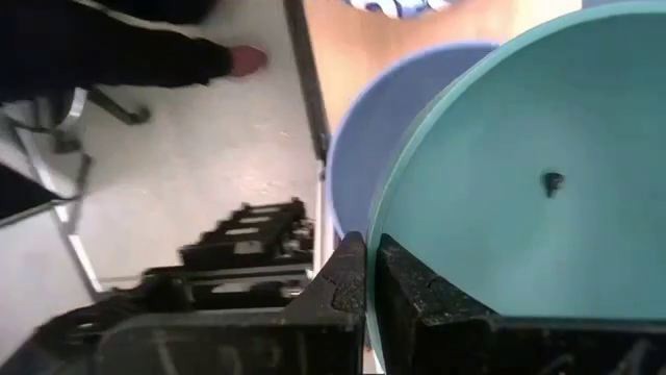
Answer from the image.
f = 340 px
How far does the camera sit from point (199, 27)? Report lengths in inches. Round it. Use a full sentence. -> Looking through the camera, point (199, 27) is about 44 in away.
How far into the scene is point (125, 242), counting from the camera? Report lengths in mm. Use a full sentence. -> Relative to the camera, point (125, 242) sits at a depth of 1472 mm.
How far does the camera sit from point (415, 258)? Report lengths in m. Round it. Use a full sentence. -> The distance from the camera to point (415, 258) is 0.08 m.
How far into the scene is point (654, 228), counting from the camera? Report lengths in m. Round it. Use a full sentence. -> From the lens, point (654, 228) is about 0.13 m away.
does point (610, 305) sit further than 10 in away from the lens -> no
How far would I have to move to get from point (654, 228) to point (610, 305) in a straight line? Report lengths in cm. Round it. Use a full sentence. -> The Euclidean distance from point (654, 228) to point (610, 305) measures 4 cm.
